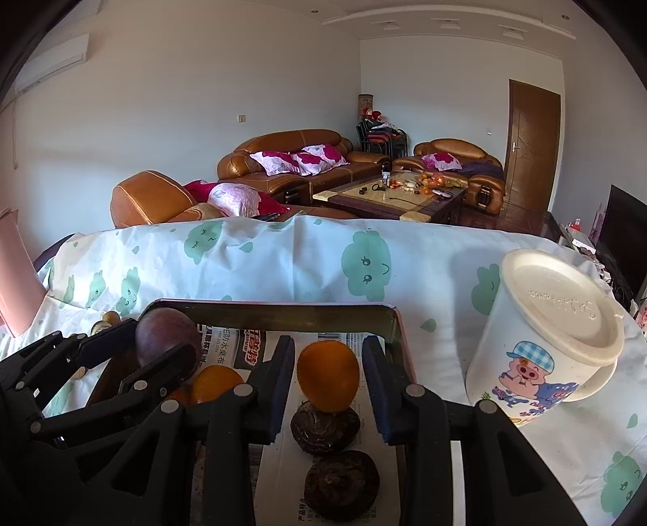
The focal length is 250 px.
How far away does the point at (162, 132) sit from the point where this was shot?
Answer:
Roughly 1656 mm.
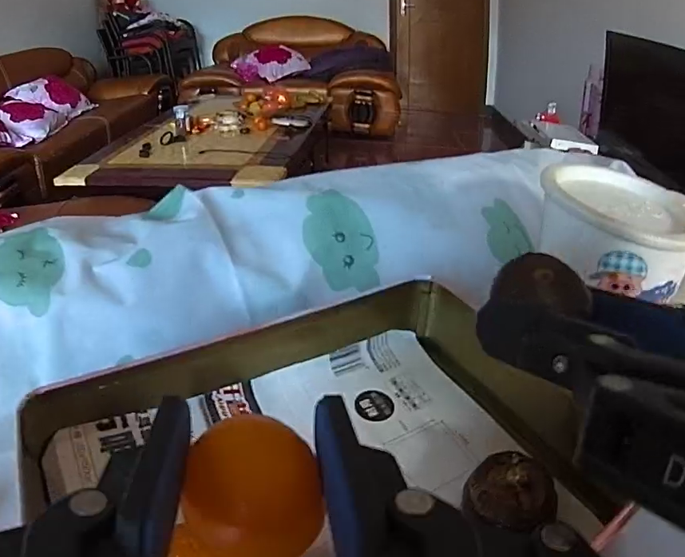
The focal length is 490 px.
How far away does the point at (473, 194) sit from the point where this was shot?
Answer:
Roughly 330 mm.
